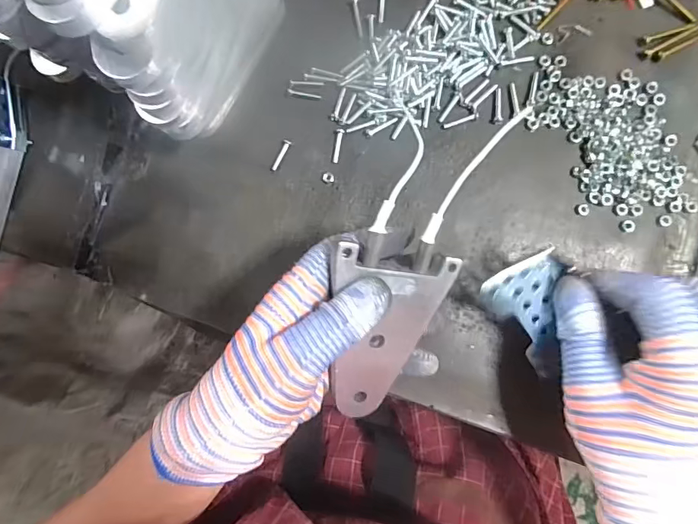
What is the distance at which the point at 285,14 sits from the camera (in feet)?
0.97

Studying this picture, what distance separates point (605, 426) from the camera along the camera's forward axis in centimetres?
22.3

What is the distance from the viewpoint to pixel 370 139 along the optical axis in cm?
29.4

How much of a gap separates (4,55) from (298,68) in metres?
0.20

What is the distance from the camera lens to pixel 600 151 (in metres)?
0.28

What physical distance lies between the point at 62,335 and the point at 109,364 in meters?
0.15

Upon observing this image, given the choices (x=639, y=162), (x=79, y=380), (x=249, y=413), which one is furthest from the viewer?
(x=79, y=380)

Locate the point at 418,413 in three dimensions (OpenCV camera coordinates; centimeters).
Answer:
(5.5, 12.4, 36.1)

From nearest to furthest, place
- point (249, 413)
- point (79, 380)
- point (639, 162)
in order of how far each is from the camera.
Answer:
point (249, 413) < point (639, 162) < point (79, 380)

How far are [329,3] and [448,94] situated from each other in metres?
0.10

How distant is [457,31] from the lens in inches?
11.42

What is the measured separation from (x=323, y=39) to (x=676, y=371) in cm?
27.6

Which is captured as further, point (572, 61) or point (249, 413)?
point (572, 61)

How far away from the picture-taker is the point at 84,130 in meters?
0.31

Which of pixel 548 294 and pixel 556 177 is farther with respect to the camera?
pixel 556 177

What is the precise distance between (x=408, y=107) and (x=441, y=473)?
253 millimetres

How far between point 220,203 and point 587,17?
0.27 meters

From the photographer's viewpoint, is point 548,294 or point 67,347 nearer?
point 548,294

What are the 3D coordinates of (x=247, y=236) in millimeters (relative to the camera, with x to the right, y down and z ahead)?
(-70, -17, 297)

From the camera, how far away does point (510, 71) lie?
0.963 ft

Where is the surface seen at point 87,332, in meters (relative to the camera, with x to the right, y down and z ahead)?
(-0.666, 0.179, 1.083)

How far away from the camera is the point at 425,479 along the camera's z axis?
1.012ft

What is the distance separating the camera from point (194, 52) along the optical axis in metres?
0.21
